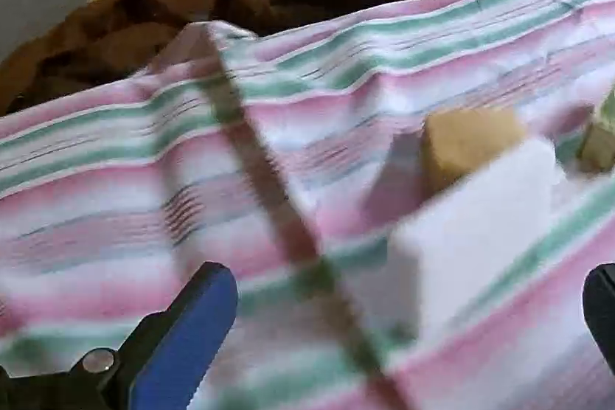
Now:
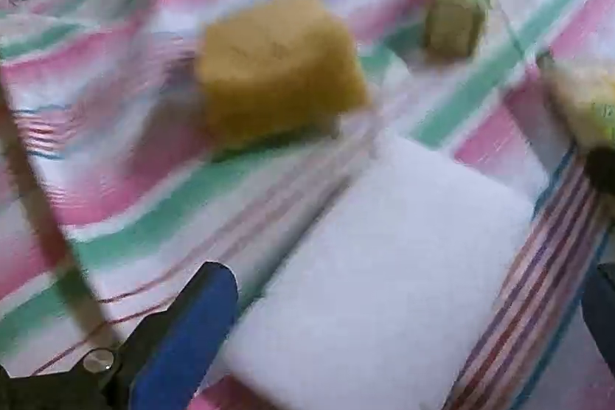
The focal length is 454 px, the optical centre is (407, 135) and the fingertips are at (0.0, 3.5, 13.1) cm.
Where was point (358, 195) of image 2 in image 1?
[519, 261]
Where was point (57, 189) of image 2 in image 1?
[308, 209]
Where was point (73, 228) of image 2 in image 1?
[324, 239]
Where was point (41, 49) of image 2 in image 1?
[280, 97]
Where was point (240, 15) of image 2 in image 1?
[447, 109]
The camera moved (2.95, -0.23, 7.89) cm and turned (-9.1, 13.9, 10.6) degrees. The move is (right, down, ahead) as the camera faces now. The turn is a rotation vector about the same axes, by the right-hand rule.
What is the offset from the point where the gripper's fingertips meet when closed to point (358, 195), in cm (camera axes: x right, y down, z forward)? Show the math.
Match in image 1: (519, 261)
Lens distortion: too large to triangulate
Estimated depth ≈ 13.8 cm
Right of the camera = (x - centre x) · depth / focal length = (358 - 407) · 13.8 / 454 = -1.5 cm
Down from the camera = (y - centre y) · depth / focal length = (195 - 135) · 13.8 / 454 = 1.8 cm
Offset = (right, down, depth) - fingertips = (-1.5, 1.8, 13.8) - (0.0, 3.5, 13.1) = (-1.5, -1.7, 0.7) cm
Between the fingers? maybe
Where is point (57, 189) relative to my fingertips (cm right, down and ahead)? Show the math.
Match in image 1: (308, 209)
Lens distortion: too large to triangulate
Estimated depth ≈ 12.6 cm
Right of the camera ≈ -12.5 cm
Down from the camera ≈ 1.9 cm
Offset = (right, down, depth) - fingertips = (-12.5, 1.9, 12.6) - (0.0, 3.5, 13.1) = (-12.5, -1.6, -0.5) cm
Between the fingers? no
